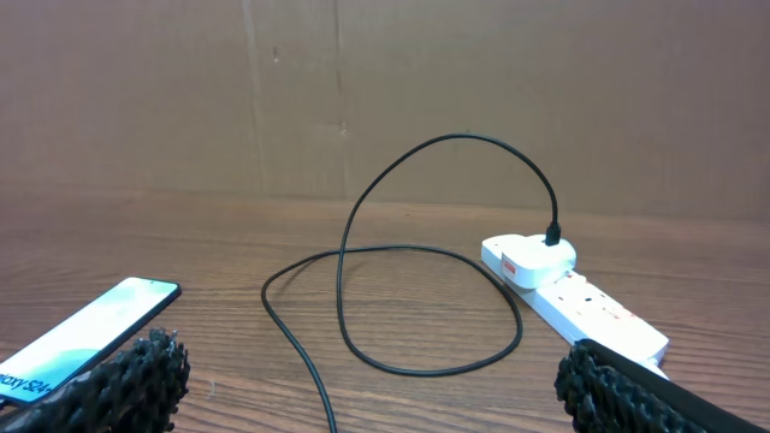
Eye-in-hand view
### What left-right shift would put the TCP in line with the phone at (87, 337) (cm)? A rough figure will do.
Left 27 cm

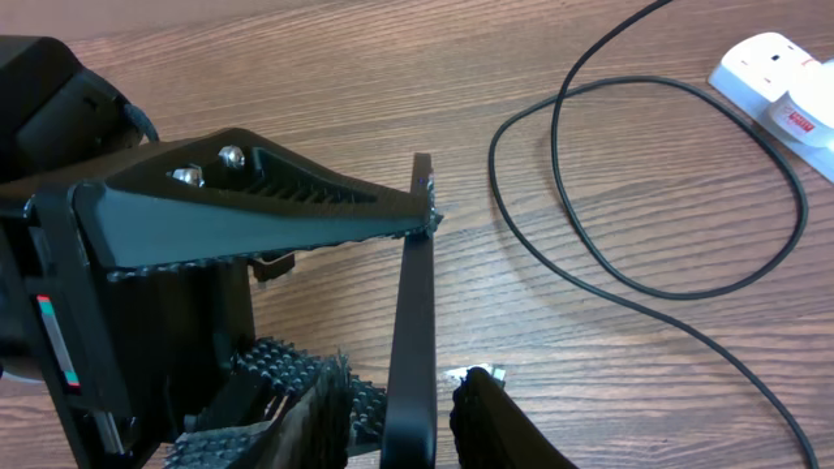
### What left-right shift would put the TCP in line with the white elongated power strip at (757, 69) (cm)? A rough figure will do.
Right 28 cm

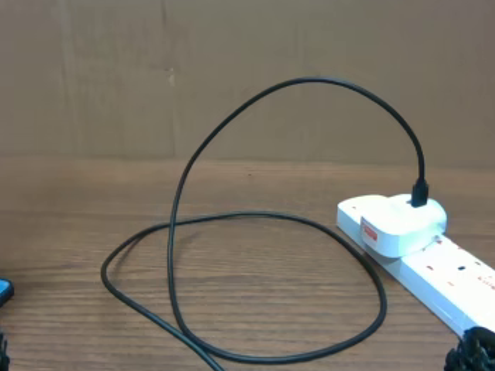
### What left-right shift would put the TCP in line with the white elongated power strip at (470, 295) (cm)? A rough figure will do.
Right 17 cm

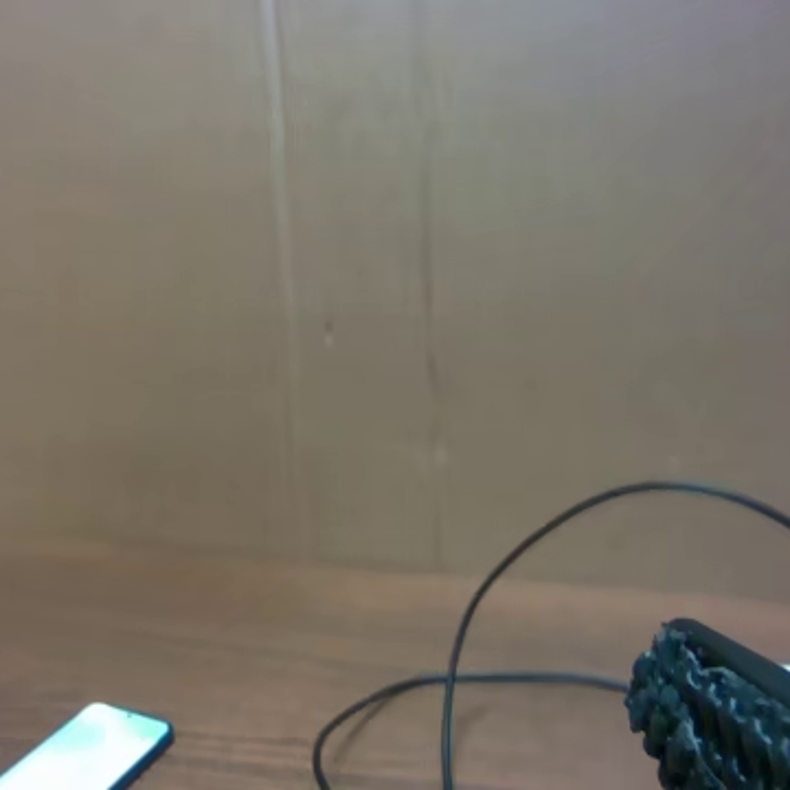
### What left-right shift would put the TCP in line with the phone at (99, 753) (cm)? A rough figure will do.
Left 13 cm

